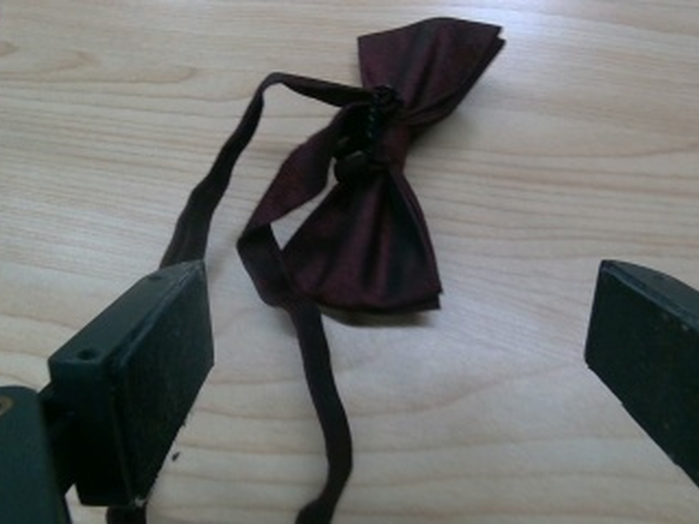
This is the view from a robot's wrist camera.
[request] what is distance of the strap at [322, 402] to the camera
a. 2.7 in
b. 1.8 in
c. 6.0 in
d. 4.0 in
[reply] c
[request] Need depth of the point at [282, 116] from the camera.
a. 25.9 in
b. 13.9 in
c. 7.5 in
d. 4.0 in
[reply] c
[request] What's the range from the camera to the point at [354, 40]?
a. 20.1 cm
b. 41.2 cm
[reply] a
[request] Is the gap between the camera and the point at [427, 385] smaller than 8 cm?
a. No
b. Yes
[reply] a
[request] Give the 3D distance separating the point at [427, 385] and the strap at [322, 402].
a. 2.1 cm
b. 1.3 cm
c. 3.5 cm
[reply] c
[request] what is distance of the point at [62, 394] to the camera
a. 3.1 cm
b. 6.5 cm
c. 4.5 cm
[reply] b
